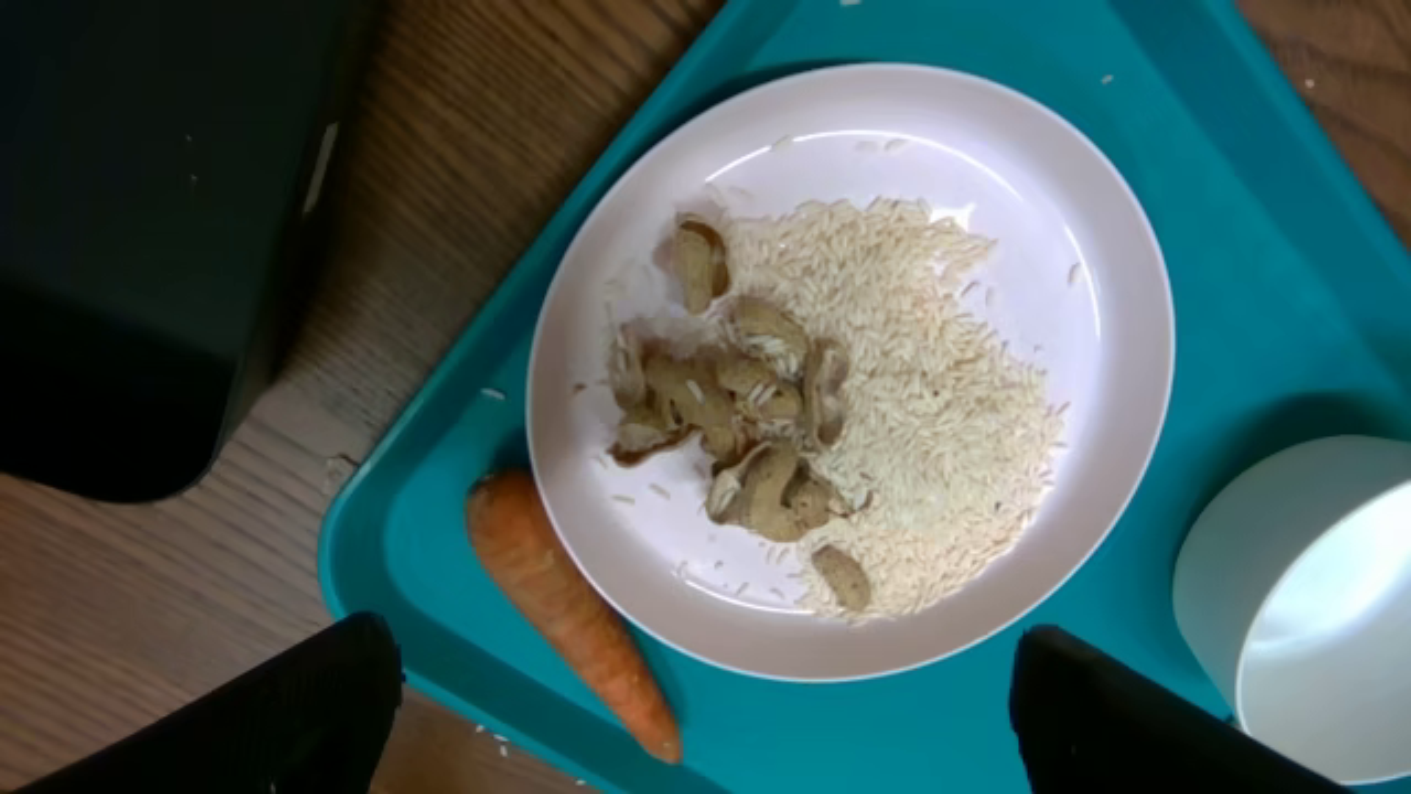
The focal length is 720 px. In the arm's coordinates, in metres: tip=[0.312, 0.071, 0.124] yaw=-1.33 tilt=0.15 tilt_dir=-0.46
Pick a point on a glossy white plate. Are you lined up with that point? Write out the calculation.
Glossy white plate: at (1081, 265)
Where the gripper would land: (667, 391)
Gap right in the image: about 0.122 m
Gap up in the image: about 0.032 m
Image right, in the arm's axes = (cos(yaw), sin(yaw)) = (cos(-1.33), sin(-1.33)) = (0.238, -0.971)
Image up, in the arm's axes = (-sin(yaw), cos(yaw)) = (0.971, 0.238)
Move = gap right * image right + gap up * image up = 0.122 * (0.238, -0.971) + 0.032 * (0.971, 0.238) = (0.060, -0.111) m
Target = tip + move = (0.312, 0.071) + (0.060, -0.111) = (0.372, -0.040) m
Distance to move = sqrt(0.060^2 + (-0.111)^2) = 0.126 m
Lined up (within 0.02 m)? 0.126 >= 0.02, so no
